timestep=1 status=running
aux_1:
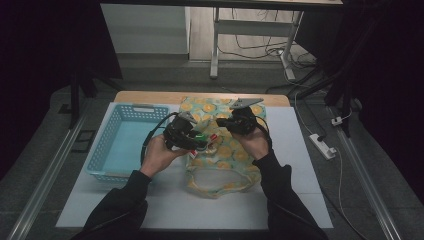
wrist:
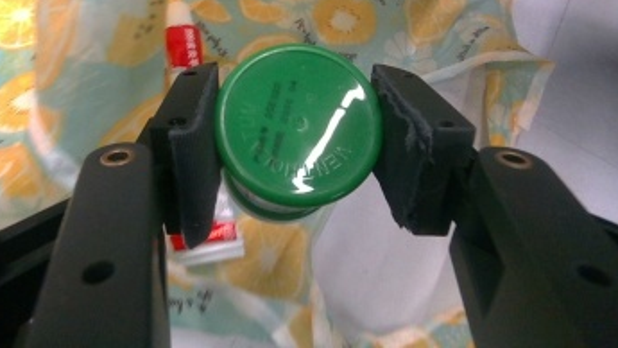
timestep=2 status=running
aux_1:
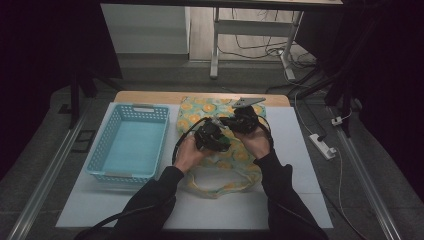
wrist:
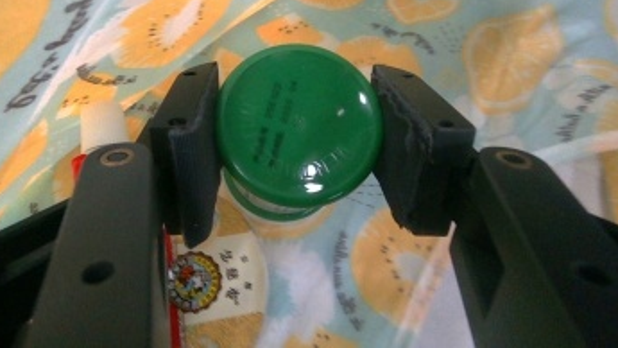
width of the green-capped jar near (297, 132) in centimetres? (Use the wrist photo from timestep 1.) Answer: 4.4
